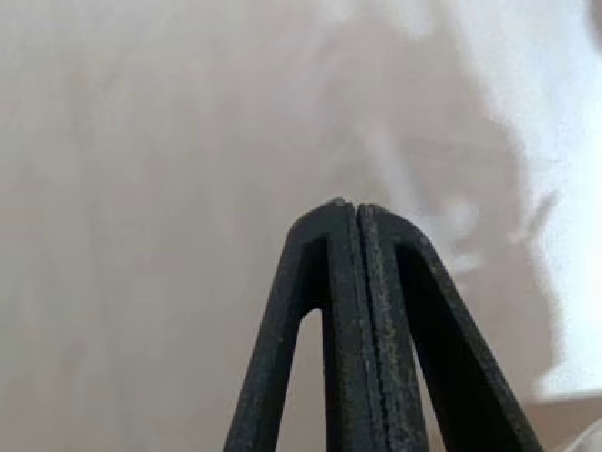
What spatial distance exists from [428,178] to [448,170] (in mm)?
21

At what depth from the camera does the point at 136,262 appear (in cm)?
27.3

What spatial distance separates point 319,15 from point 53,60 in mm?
146

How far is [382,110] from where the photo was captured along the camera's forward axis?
409mm

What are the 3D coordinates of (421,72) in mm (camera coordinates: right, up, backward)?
(57, 73, -447)

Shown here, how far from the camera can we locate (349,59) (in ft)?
1.301

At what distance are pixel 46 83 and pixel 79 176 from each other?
0.092 feet

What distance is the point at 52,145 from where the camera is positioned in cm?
26.0

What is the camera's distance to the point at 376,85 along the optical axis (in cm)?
40.9

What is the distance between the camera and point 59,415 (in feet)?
0.770

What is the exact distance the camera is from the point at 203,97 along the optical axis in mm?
316

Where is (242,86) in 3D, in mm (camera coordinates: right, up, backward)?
(-21, 49, -333)

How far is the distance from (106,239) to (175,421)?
0.057m

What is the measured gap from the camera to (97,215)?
26.6 cm

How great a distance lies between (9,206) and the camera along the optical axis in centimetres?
24.2

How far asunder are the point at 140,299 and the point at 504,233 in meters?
0.257

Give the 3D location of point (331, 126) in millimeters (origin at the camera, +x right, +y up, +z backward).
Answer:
(12, 39, -373)
